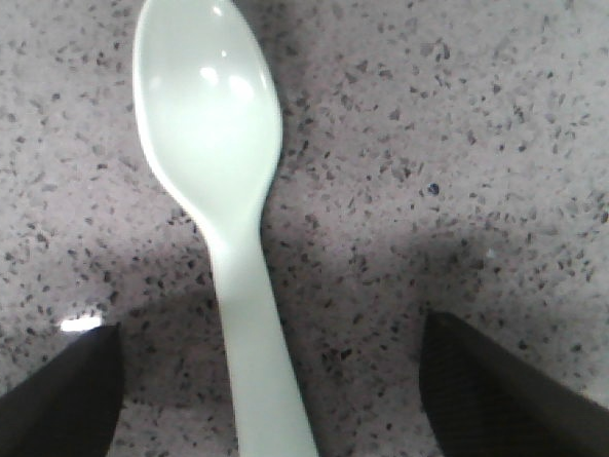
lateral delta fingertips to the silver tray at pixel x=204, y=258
I can't spot any silver tray.
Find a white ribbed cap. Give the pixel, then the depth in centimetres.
This photo doesn't show any white ribbed cap.
